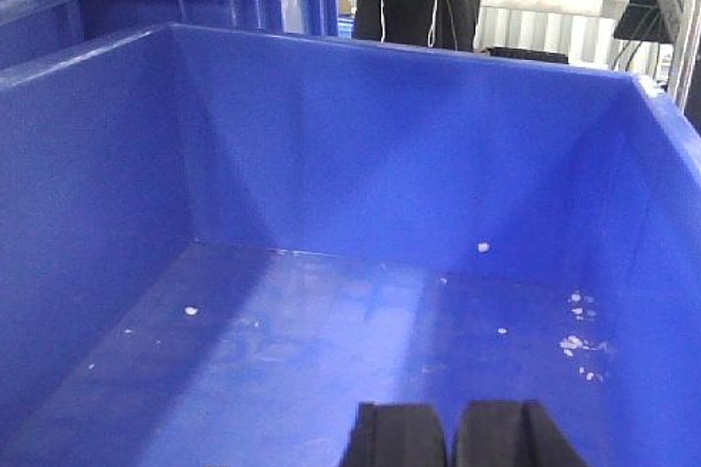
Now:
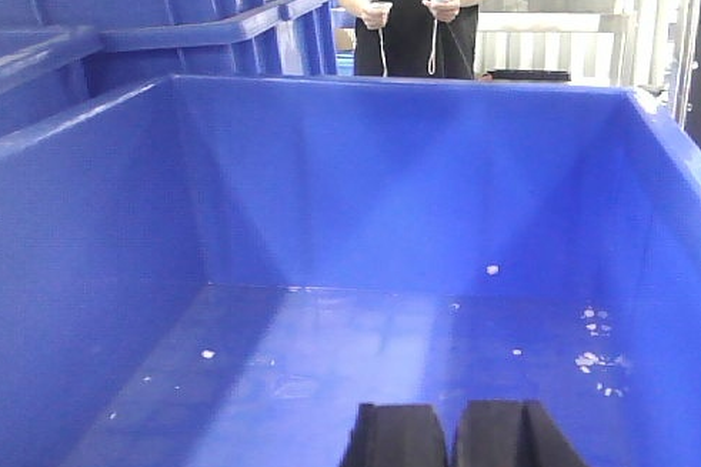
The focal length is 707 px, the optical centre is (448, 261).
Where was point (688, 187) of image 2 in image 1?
[690, 177]
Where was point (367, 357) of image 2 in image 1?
[352, 325]
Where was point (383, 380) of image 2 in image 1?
[366, 349]
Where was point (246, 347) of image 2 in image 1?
[230, 307]
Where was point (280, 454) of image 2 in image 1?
[259, 416]
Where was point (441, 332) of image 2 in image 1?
[428, 305]
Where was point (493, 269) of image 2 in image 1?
[483, 246]
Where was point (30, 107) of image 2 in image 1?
[23, 45]
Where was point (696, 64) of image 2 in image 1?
[699, 57]
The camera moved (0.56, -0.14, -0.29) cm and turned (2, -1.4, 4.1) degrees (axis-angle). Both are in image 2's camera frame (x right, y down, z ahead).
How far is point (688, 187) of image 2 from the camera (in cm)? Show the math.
In image 1: (690, 177)
Lens distortion: small
Corrected for the turn = (690, 177) rotated by (-2, 1.4, -4.1) degrees = (703, 184)
Shift in x = 703 - 688 = 15 px
Pixels from centre = 703 - 448 = 255 px
Depth = (focal length × move right - pixels from centre × move ahead) / shift = (707 × 0.56 - 255 × (-0.29)) / 15 = (395.92 - (-73.95)) / 15 = 469.87 / 15 = 31.3 cm
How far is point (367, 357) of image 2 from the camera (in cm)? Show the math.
In image 1: (352, 325)
Lens distortion: small
Corrected for the turn = (352, 325) rotated by (-2, 1.4, -4.1) degrees = (375, 356)
Shift in x = 375 - 367 = 8 px, too small to triangulate
Depth by eye ≈ 47.8 cm
